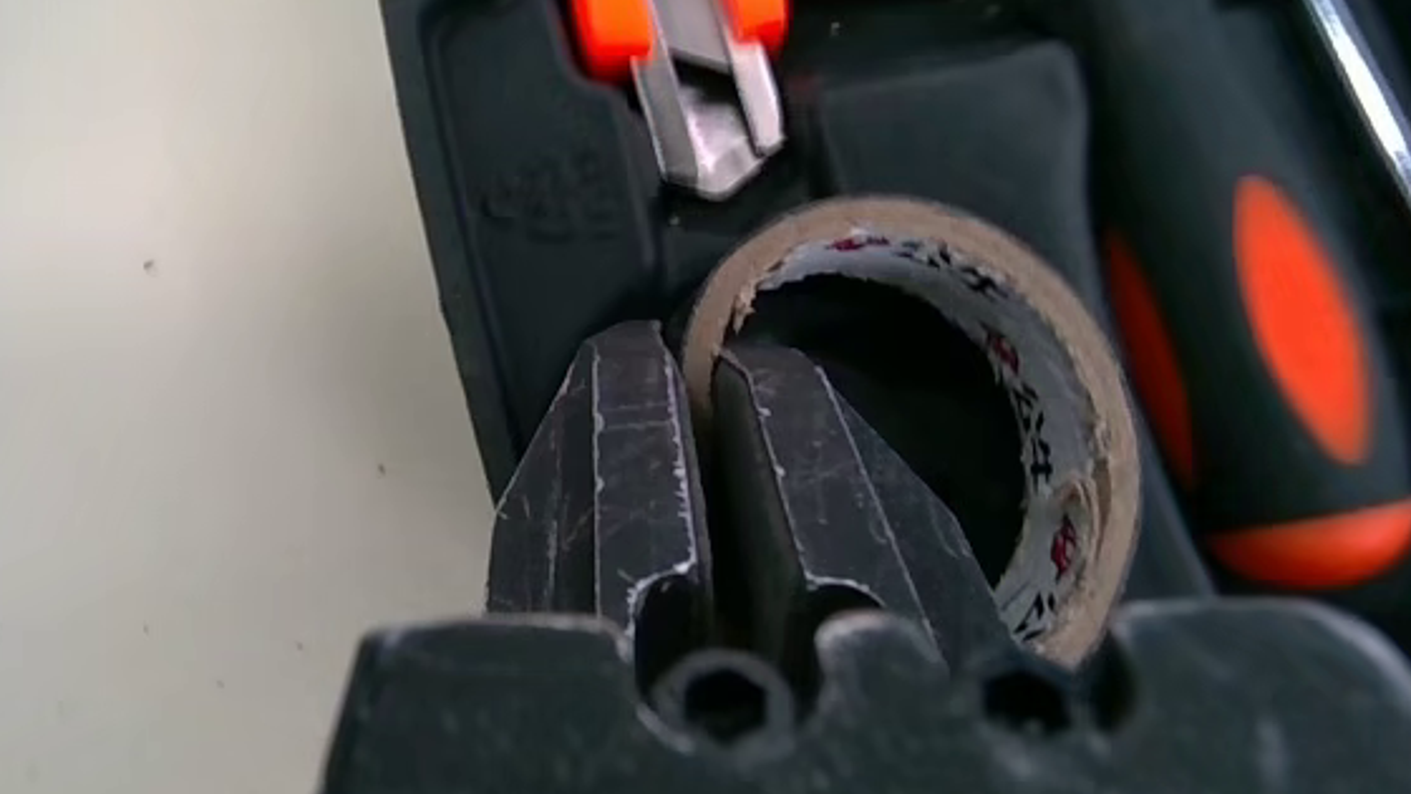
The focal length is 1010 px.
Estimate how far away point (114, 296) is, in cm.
14.6
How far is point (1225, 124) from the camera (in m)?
0.12
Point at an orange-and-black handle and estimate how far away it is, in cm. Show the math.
Position in the image: (1235, 286)
Opposite edges: (1109, 276), (1324, 204)
Span in pixels = √((1324 - 1109)² + (276 - 204)²) = 227 px
Real span ≈ 2.6 cm
Distance from the camera = focal length × real span / span in pixels = 1010 × 2.6 / 227 = 11.6 cm
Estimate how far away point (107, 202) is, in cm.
15.0
